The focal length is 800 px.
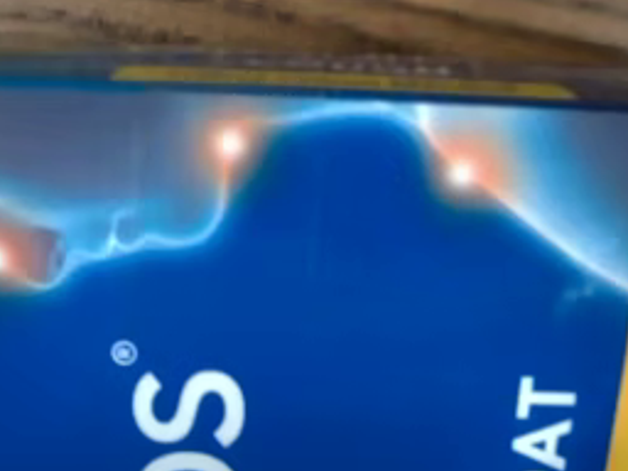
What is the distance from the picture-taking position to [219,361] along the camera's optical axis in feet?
0.180

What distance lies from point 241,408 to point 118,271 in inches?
0.51

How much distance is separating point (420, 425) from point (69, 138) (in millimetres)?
31

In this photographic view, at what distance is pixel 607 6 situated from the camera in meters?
0.078

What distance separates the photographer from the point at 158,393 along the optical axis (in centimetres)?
5.5

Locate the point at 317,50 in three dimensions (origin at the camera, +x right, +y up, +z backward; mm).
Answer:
(0, 18, -78)

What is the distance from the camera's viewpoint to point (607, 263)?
5.4 cm

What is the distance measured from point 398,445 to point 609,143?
2.5 centimetres

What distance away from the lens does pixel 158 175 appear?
0.052 metres

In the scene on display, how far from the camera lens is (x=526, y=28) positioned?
3.07 inches

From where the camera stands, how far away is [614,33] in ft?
0.258

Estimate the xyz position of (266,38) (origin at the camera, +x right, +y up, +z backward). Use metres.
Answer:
(-0.005, 0.019, -0.078)

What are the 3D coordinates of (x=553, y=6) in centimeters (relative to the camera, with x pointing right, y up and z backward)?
(2.3, 2.2, -7.7)

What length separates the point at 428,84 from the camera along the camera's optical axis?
5.5cm

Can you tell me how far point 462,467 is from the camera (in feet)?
0.189

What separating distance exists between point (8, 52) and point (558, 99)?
0.050 metres
